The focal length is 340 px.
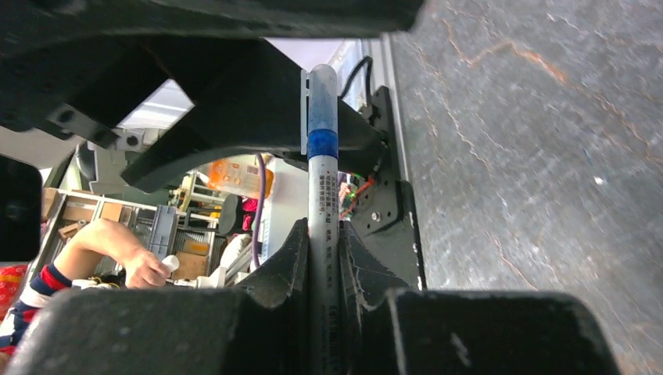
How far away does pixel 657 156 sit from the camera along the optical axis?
186mm

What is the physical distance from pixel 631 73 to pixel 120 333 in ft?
0.930

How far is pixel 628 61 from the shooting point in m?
0.209

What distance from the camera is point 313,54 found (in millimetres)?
660

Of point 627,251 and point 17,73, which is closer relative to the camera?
point 17,73

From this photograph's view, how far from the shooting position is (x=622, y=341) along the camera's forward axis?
7.13 inches

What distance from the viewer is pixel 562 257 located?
0.711 feet

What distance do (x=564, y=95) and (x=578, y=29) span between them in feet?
0.165

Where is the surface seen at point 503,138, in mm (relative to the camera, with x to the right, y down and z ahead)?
(144, -41, 277)

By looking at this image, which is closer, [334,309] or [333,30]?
[333,30]

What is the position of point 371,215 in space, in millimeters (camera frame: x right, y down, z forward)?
(50, 32, 408)

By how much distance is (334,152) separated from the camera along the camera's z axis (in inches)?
5.00

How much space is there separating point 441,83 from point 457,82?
2.5 centimetres

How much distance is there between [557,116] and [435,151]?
0.395 ft

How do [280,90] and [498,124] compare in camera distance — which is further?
[498,124]

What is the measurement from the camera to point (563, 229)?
0.723ft

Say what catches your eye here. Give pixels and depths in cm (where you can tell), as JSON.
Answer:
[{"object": "clear cap", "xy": [321, 101]}, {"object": "pen", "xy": [322, 195], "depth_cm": 12.0}]

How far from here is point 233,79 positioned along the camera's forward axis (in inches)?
6.69
